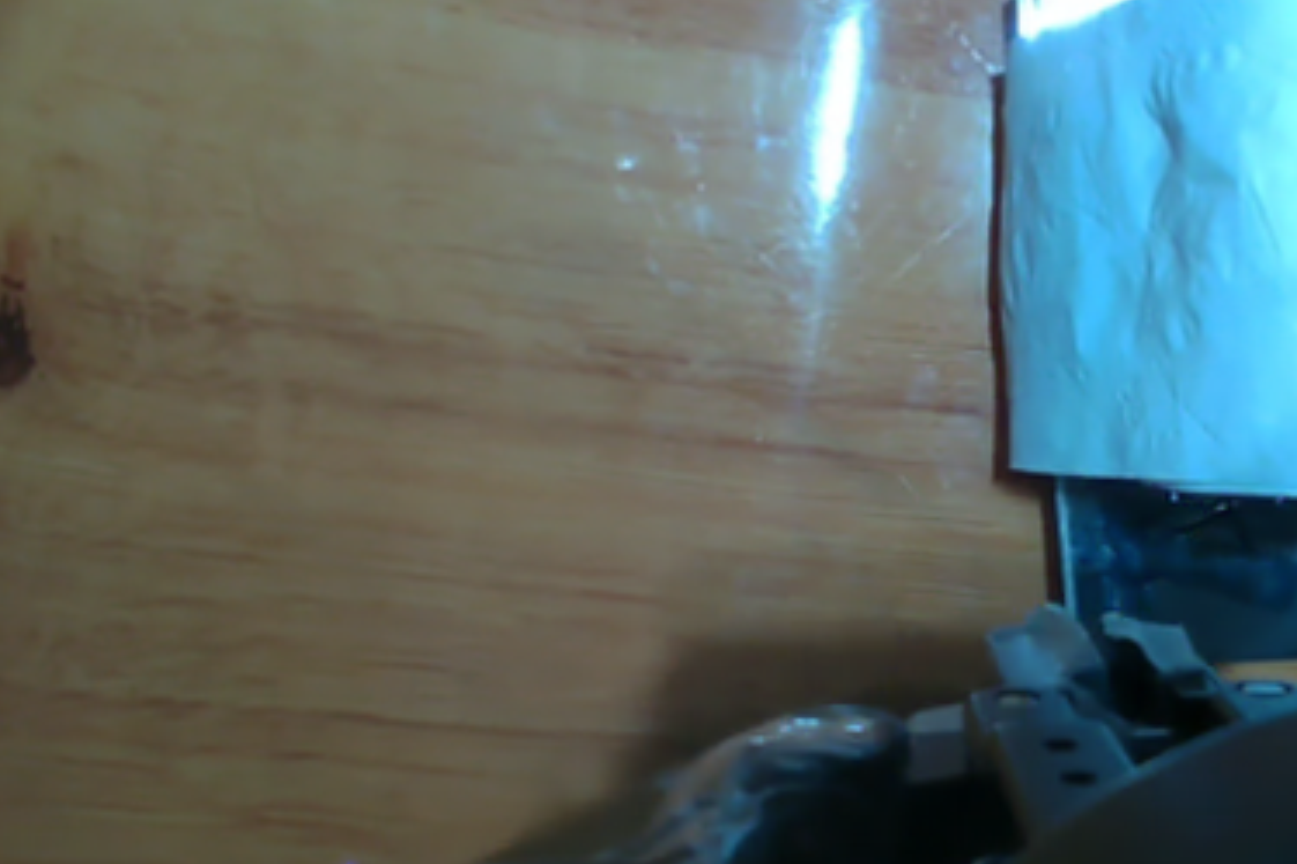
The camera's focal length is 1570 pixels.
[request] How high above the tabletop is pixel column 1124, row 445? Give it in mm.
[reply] Its height is 74 millimetres.
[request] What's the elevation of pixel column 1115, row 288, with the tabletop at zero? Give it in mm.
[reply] It's 70 millimetres up.
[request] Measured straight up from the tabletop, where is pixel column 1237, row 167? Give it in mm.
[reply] Its height is 99 millimetres.
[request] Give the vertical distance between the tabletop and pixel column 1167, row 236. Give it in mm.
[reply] Its height is 83 millimetres.
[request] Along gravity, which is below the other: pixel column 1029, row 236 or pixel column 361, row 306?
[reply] Pixel column 361, row 306 is lower.
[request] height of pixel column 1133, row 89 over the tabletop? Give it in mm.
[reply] Its height is 76 millimetres.
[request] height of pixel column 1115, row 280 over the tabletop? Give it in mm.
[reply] It's 70 millimetres up.
